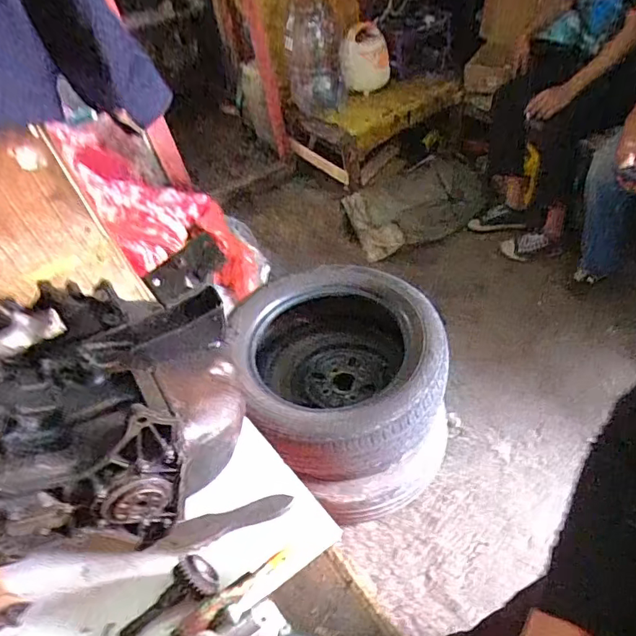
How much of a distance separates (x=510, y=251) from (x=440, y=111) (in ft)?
2.261

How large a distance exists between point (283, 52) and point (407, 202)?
717 mm

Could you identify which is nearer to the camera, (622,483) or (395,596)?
(622,483)

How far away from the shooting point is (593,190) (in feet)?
6.409

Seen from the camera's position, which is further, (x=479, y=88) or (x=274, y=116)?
(x=274, y=116)

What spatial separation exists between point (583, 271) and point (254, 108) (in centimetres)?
165.8

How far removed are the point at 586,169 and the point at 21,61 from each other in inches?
73.25

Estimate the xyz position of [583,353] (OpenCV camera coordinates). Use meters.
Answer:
(0.943, 0.123, 1.628)

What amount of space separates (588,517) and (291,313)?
99.4 cm

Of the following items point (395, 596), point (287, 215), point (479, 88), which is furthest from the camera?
point (287, 215)

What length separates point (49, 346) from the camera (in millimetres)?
704

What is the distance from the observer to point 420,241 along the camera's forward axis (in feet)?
6.997

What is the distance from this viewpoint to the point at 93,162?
220.8 cm

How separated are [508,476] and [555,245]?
3.565ft

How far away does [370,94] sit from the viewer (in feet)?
7.561

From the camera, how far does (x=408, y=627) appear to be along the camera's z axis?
1.107 meters

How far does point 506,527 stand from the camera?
1255mm

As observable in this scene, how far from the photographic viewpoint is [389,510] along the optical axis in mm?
1283

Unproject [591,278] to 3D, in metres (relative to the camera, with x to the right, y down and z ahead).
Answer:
(1.104, -0.158, 1.902)

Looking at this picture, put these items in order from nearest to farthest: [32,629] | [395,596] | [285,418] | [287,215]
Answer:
1. [32,629]
2. [285,418]
3. [395,596]
4. [287,215]

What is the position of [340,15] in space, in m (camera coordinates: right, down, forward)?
(0.132, -1.182, 2.323)

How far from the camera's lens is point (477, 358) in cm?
173.5

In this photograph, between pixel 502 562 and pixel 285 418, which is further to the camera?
pixel 502 562
